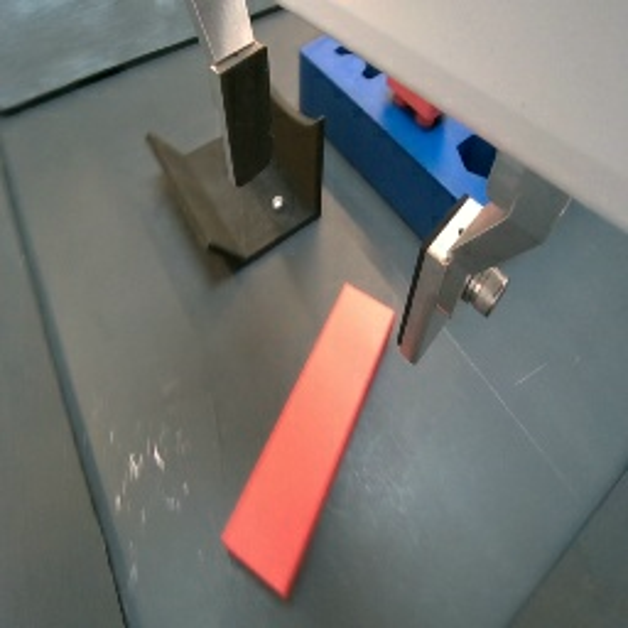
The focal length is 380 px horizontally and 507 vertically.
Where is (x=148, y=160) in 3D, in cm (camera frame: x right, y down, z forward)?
(-15.5, -11.3, 37.3)

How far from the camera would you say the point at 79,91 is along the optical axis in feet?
1.384

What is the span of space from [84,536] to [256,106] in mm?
196

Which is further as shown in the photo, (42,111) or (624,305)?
(42,111)

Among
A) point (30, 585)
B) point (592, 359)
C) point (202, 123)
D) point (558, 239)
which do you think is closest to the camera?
point (30, 585)

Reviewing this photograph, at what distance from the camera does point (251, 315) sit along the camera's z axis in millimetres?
295

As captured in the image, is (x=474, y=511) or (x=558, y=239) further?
(x=558, y=239)

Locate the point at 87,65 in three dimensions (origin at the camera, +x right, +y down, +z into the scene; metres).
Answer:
(-0.244, -0.208, 0.422)

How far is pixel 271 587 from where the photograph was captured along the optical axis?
0.201 m

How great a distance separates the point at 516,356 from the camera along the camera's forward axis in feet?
0.921

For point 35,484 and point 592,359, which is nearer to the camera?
point 35,484

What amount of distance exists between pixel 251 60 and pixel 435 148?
200 mm

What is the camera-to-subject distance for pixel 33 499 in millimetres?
207

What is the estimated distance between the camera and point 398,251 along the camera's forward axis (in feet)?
1.065

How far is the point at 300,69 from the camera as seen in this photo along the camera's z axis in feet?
1.257

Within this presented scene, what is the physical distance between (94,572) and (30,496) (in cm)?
4.7

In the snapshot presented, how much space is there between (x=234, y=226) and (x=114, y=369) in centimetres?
12.6

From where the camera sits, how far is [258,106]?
166 mm

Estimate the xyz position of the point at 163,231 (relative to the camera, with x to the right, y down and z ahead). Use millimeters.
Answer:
(-125, -54, 332)

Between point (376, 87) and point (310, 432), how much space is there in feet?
0.802

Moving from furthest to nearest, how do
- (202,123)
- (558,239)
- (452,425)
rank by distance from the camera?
(202,123), (558,239), (452,425)

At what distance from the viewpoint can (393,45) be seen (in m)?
0.075

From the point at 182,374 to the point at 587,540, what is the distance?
0.263 meters
